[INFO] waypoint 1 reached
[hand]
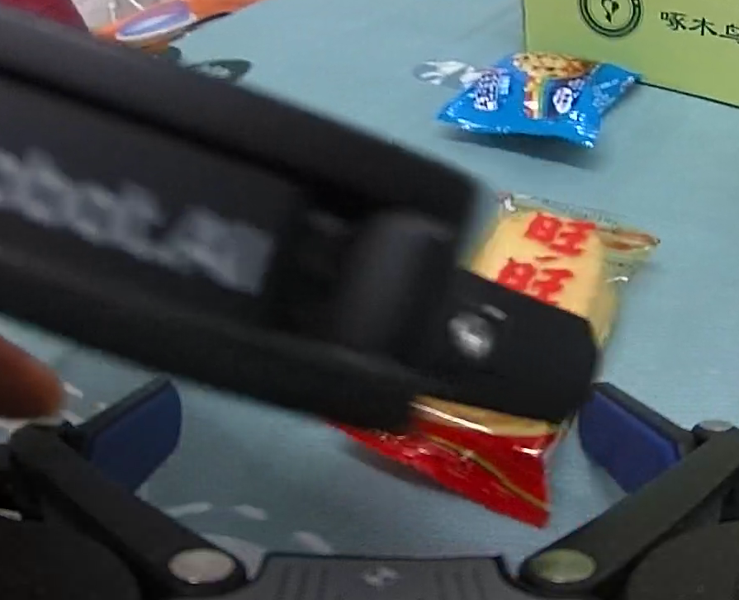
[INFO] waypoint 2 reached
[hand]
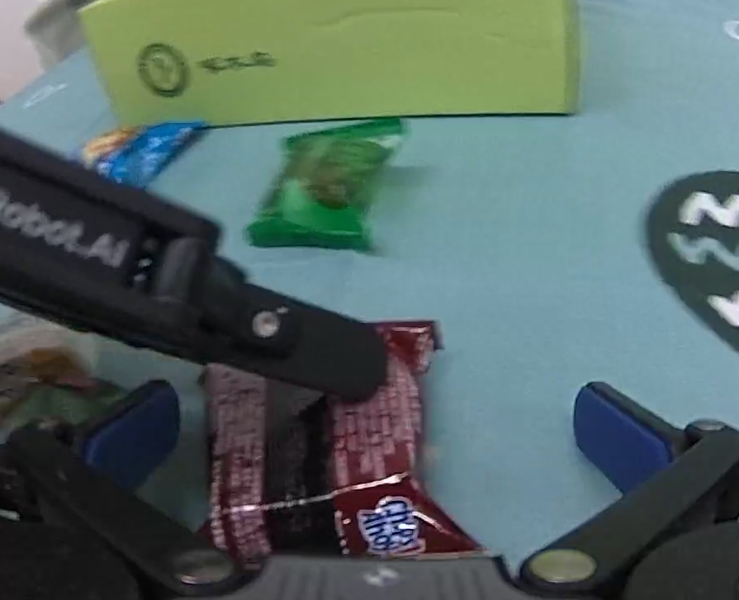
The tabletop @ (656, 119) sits 26 cm from the camera.
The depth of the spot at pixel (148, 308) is 9 cm.
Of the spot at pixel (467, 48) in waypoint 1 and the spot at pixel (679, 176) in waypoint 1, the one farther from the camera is the spot at pixel (467, 48) in waypoint 1.
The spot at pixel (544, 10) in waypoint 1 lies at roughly 30 cm from the camera.
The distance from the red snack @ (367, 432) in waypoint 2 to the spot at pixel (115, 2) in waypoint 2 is 30 cm.
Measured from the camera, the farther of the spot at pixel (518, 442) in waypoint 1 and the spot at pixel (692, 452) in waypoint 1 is the spot at pixel (518, 442) in waypoint 1.
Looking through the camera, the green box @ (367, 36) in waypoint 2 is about 27 cm away.
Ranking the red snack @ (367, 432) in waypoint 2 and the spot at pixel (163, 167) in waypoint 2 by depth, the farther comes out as the spot at pixel (163, 167) in waypoint 2.
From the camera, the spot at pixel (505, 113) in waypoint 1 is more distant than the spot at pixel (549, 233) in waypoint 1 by 8 cm.
